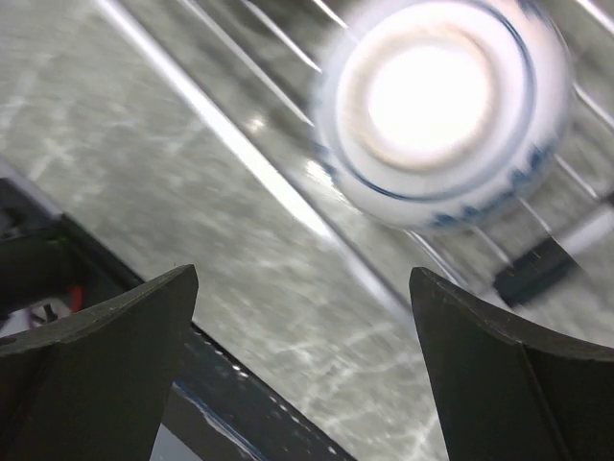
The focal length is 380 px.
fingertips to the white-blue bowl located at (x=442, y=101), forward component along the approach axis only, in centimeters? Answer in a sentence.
Ignoring sideways offset, the white-blue bowl located at (x=442, y=101) is ahead of the fingertips along the tool axis by 3.4 centimeters.

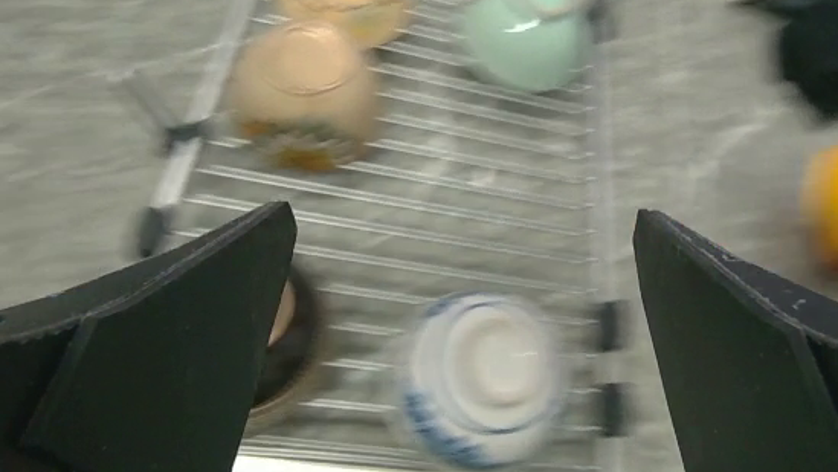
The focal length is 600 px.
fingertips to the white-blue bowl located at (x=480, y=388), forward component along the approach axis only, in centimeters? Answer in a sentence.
Ignoring sideways offset, the white-blue bowl located at (x=480, y=388) is ahead of the fingertips along the tool axis by 2.7 centimeters.

